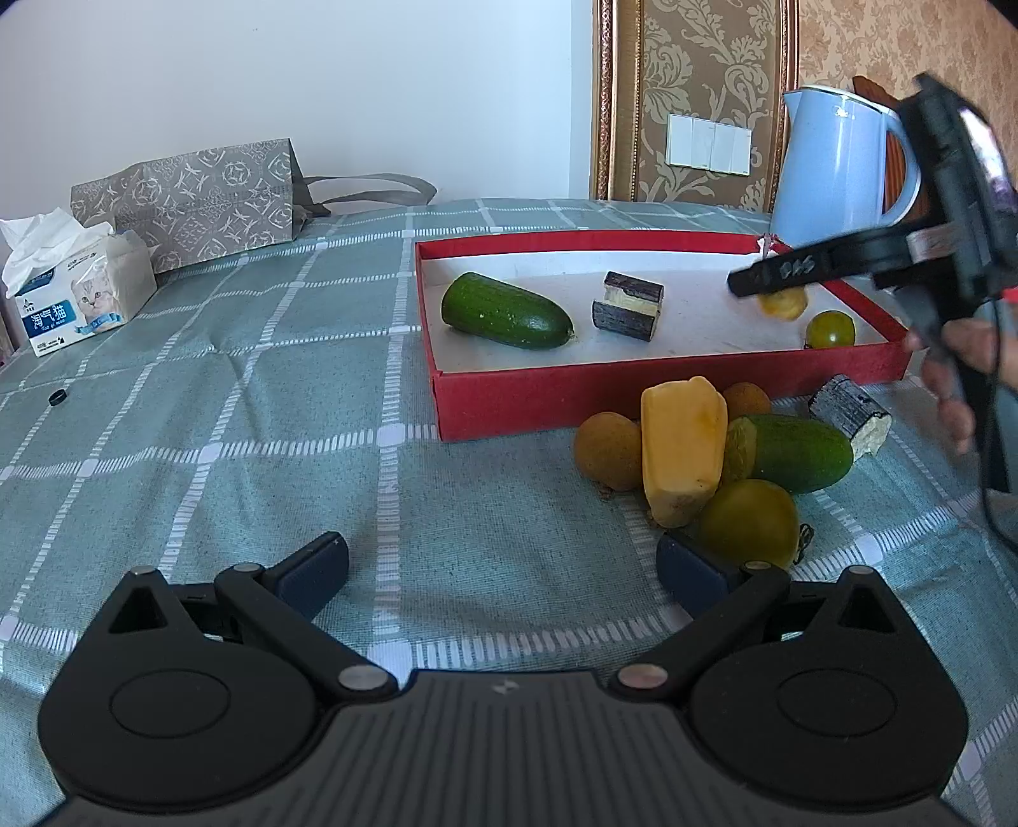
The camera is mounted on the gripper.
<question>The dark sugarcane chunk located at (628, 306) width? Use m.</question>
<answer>I'd put it at 0.034 m.</answer>
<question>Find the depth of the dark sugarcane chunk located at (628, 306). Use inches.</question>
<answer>About 9.9 in.</answer>
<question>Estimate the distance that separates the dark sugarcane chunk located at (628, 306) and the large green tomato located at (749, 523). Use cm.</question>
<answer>15.4 cm or so.</answer>
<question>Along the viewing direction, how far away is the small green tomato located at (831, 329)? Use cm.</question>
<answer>Depth: 24.1 cm.</answer>
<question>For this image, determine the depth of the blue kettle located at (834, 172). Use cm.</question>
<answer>About 41.9 cm.</answer>
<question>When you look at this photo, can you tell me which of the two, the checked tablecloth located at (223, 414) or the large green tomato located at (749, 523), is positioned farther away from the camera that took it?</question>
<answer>The checked tablecloth is more distant.</answer>
